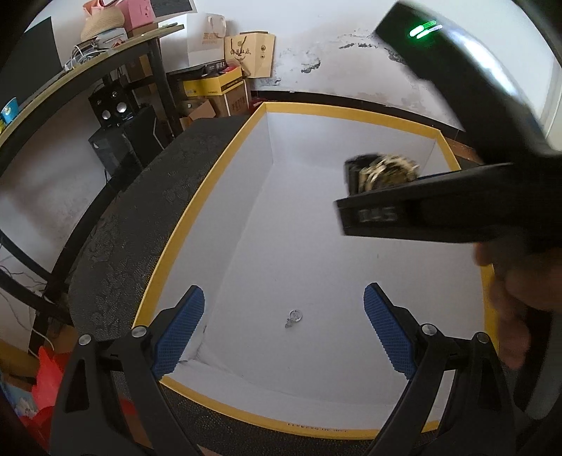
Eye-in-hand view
Input: Distance of the spot at (129, 103) from the lens, in mm? Number only.
Output: 636
Input: depth from camera for the small silver earring seen at (293, 318)
Report lengths in mm. Number only.
Output: 199
Input: Check if the spot at (348, 101) is closer to camera than the spot at (396, 339).
Output: No
Input: what depth is the watch seen at (386, 172) at
Report lengths in mm. Number only.
Output: 145
Input: what is distance of the spot at (271, 66) to the camera
Report lengths in mm. Number only.
Output: 1233
Input: Which has the larger distance to the camera, the spot at (268, 303) or the spot at (339, 349)?
Output: spot at (268, 303)
Input: Depth estimate for the spot at (416, 141), please. Report lengths in mm. Number only.
Output: 227
